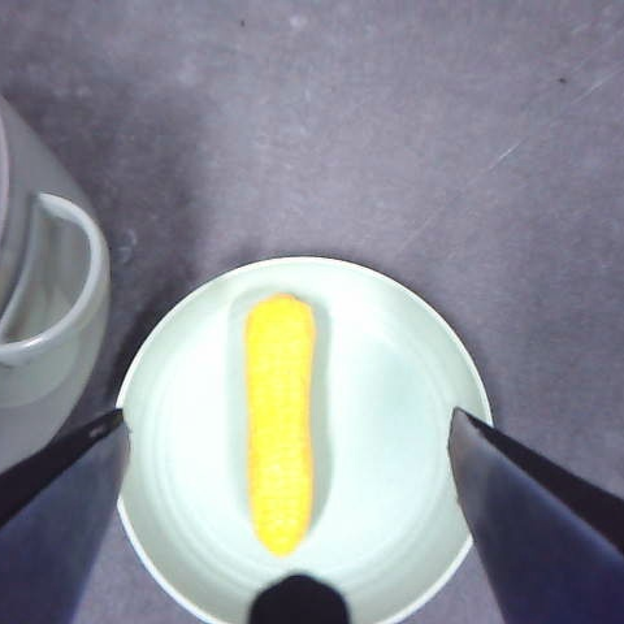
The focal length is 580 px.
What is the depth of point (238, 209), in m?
0.38
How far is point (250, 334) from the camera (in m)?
0.32
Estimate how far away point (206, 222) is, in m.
0.38
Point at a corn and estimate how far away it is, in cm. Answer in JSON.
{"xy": [281, 321], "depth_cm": 31.2}
